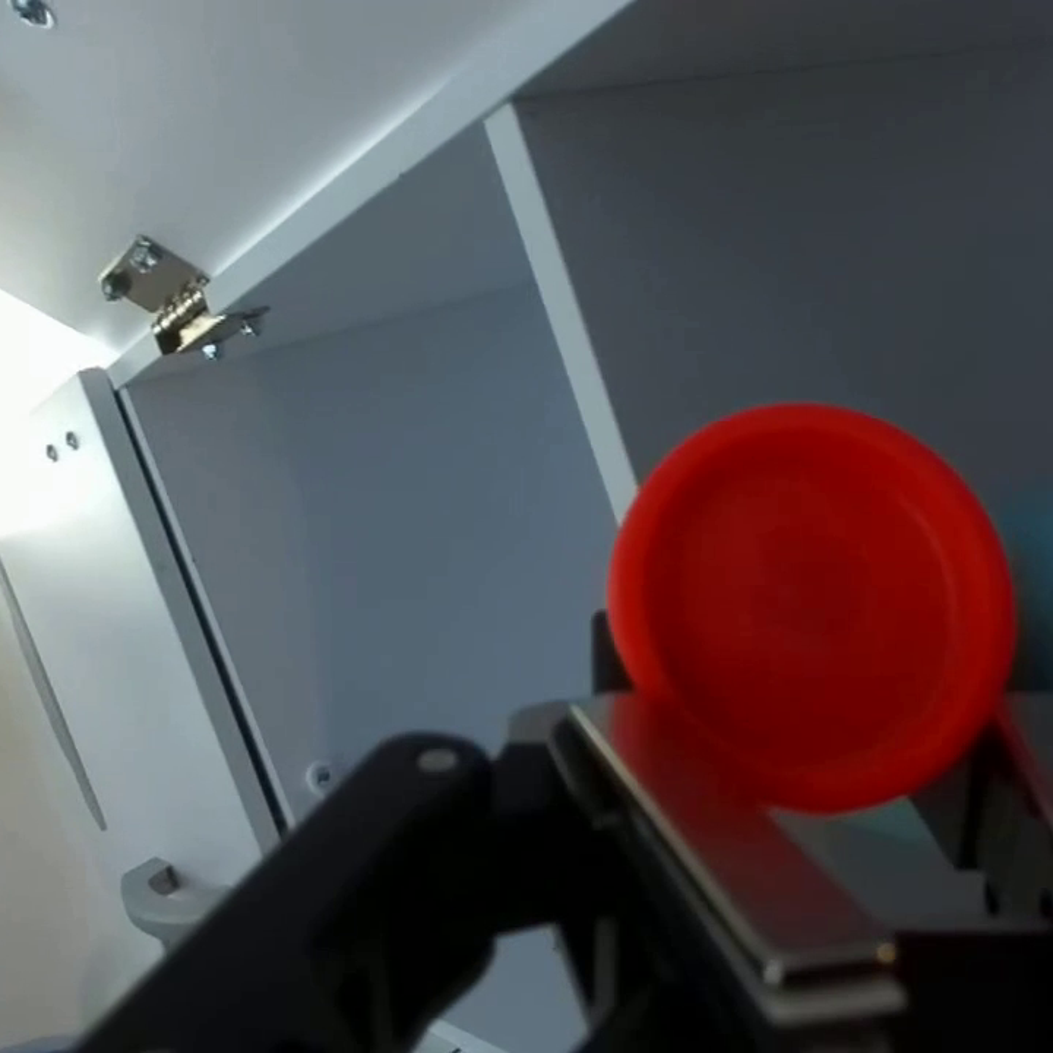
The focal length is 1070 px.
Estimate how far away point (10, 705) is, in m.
0.681
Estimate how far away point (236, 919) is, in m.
0.088
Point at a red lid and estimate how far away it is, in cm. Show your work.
Location: (810, 601)
Endpoints: (661, 463), (973, 737)
Size in the image = sqrt((973 - 661)^2 + (737 - 463)^2) = 415 px
Actual size ≈ 4.7 cm
Distance = focal length * actual size / size in the image = 1070 * 4.7 / 415 = 12.1 cm
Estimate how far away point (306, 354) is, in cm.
42.9
